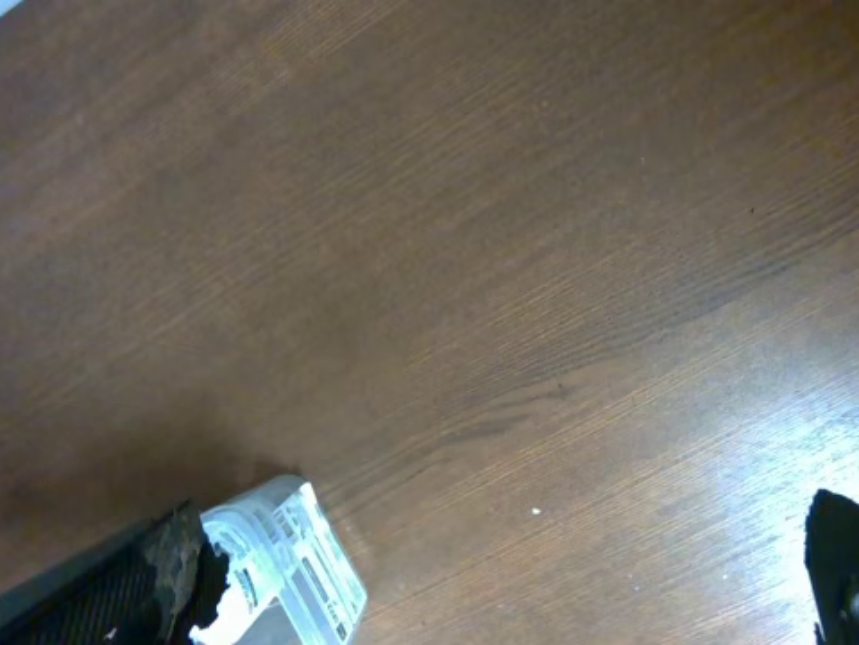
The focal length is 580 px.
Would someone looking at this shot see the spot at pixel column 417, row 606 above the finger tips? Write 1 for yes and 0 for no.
0
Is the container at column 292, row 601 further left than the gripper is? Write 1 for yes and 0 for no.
1
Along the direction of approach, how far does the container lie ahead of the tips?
14.9cm
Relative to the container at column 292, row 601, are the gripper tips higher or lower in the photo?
higher
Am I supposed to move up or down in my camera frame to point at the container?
down
